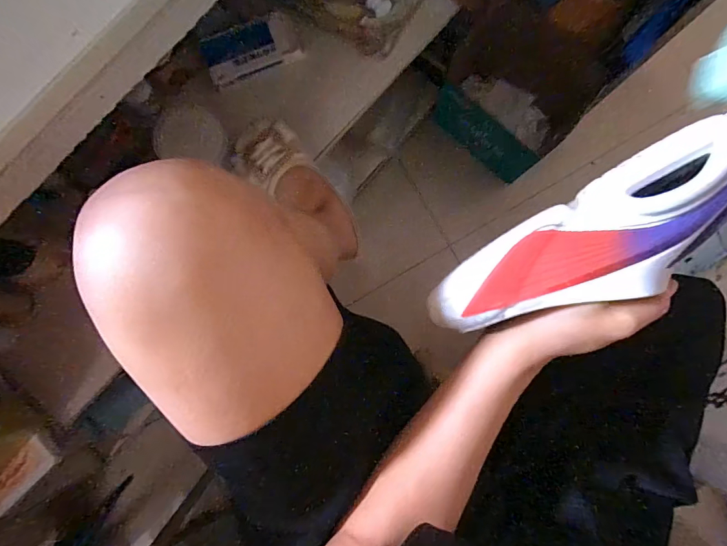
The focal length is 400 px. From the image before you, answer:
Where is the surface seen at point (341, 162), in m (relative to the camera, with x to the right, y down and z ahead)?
(-0.050, -0.258, 0.935)

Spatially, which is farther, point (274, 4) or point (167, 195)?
point (274, 4)

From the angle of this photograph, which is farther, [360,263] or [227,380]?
[360,263]

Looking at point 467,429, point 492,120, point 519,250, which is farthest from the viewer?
point 492,120

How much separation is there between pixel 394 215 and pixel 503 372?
31.77 inches

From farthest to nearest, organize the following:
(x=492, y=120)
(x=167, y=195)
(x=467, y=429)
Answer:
(x=492, y=120) → (x=467, y=429) → (x=167, y=195)

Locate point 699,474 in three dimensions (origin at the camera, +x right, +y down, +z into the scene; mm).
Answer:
(777, 465, 915)

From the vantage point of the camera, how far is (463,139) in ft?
3.37

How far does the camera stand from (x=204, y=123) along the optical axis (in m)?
0.61

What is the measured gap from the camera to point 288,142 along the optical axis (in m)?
0.58

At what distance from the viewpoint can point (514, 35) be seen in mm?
903

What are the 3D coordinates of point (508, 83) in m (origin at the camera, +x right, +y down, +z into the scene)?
(0.359, -0.465, 0.970)

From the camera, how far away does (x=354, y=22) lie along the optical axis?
635 millimetres

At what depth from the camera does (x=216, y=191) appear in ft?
0.70

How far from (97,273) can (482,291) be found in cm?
21.2

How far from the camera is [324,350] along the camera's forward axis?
0.26 metres

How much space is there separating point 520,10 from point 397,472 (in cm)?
97.7

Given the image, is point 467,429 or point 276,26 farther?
point 276,26

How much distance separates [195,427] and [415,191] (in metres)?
0.91

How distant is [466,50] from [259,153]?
0.64m

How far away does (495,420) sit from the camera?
289mm

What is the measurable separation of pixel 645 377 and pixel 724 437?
674 mm

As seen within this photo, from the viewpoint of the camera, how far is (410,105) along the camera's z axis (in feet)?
3.18
